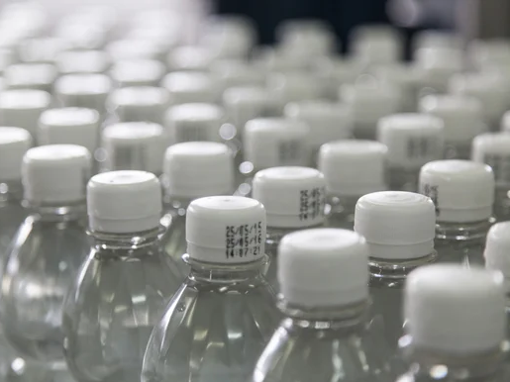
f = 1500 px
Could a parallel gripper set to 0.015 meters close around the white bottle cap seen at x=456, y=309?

No.

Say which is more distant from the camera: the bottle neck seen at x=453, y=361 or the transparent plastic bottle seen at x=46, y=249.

The transparent plastic bottle.

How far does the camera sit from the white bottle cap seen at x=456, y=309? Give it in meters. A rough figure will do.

0.46 meters.

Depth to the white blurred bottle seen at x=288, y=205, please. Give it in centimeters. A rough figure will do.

59 centimeters.

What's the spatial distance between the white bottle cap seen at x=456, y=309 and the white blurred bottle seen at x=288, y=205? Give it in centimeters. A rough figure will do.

15 centimeters.

